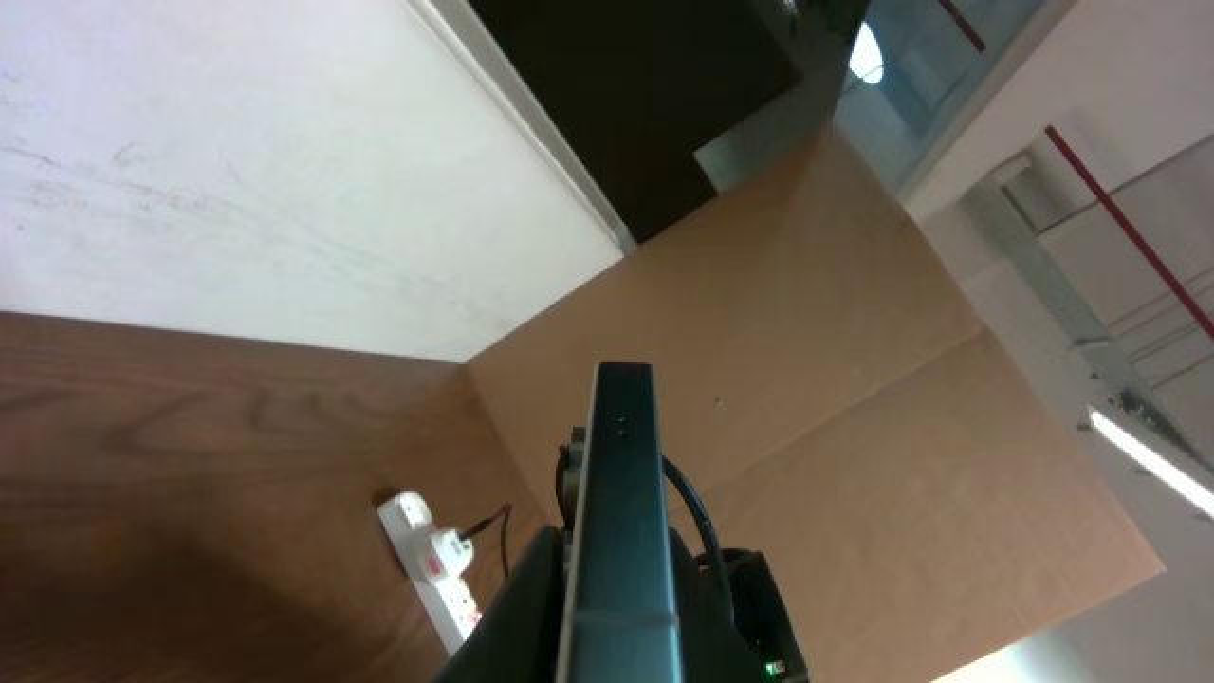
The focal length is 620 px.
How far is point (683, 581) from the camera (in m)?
0.07
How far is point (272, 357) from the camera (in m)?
0.66
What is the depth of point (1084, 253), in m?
2.90
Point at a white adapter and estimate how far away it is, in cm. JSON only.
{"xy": [431, 549], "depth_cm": 64.2}
